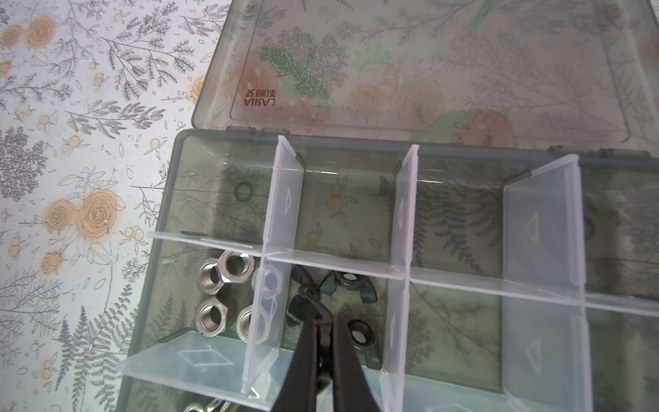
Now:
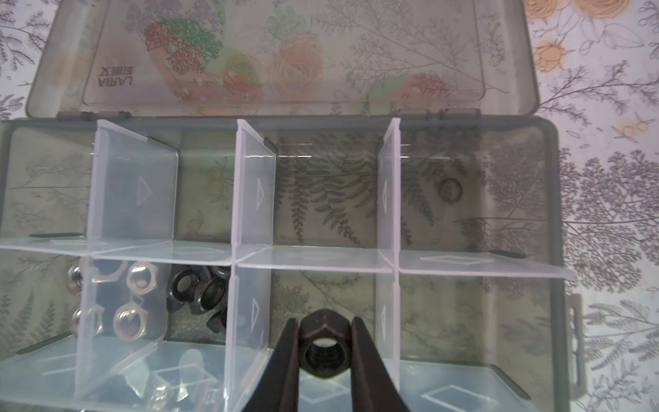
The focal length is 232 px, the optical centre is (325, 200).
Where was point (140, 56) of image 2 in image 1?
[271, 81]
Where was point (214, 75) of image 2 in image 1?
[338, 102]
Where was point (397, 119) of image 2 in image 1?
[575, 156]
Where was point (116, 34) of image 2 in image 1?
[251, 61]
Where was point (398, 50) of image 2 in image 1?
[520, 90]
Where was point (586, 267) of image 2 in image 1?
out of view
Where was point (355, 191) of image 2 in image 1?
[477, 219]
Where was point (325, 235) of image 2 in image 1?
[445, 260]
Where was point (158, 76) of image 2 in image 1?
[286, 99]
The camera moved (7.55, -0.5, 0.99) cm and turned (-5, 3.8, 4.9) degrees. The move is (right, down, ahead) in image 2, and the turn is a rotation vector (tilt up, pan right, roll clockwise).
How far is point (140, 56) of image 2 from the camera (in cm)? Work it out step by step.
Match in image 1: (271, 81)
Lens distortion: small, but non-square pixels can throw off triangulation
Estimated depth ≈ 18.2 cm
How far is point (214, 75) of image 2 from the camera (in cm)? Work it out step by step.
Match in image 1: (338, 102)
Lens distortion: small, but non-square pixels can throw off triangulation
Estimated depth ≈ 17.6 cm
